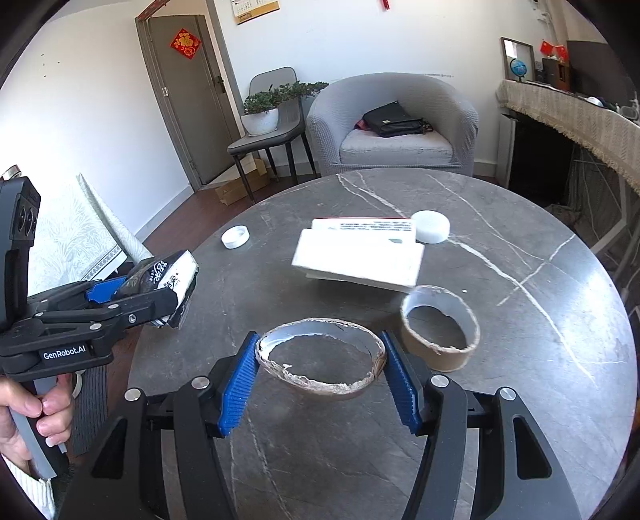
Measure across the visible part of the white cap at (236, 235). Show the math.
True size: about 3.2 cm
Opposite edges: (222, 243), (248, 230)
Size in the image = sqrt((248 - 222)^2 + (243 - 230)^2) = 29 px
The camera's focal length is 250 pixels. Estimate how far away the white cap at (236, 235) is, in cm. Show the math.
Depth = focal length * true size / size in the image = 250 * 3.2 / 29 = 27.6 cm
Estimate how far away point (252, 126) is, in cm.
119.7
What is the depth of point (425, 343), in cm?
11.9
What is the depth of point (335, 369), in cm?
14.2
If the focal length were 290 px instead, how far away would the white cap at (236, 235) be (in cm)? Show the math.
Depth = focal length * true size / size in the image = 290 * 3.2 / 29 = 32.0 cm
